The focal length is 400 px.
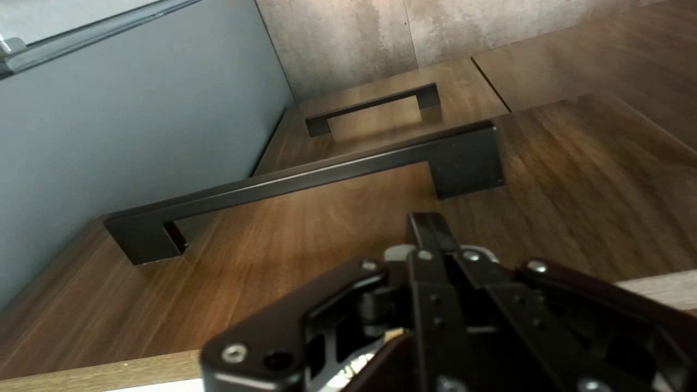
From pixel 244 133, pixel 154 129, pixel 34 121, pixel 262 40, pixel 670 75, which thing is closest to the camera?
pixel 34 121

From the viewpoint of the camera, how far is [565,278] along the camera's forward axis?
4.50 inches

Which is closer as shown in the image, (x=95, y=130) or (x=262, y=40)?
(x=95, y=130)

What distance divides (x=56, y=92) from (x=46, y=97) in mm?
12

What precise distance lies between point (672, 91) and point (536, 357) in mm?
540

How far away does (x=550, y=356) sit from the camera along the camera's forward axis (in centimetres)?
7.6

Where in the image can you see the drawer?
(244, 271)

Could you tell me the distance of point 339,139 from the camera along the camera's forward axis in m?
0.651

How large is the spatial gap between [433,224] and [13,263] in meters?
0.285

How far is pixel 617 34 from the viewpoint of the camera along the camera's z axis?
2.187 feet

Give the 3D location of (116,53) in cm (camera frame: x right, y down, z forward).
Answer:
(-24.2, -14.9, 41.2)

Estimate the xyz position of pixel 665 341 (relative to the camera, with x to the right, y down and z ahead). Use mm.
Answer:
(72, 33, 92)

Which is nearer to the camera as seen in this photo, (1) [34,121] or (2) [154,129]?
(1) [34,121]

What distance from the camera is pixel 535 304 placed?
9.6 centimetres

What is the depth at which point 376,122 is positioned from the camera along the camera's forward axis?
0.655 m

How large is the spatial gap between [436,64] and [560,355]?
803 millimetres

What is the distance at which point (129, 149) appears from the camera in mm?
396

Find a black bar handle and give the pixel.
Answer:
(305, 179)

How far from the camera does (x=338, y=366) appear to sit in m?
0.111
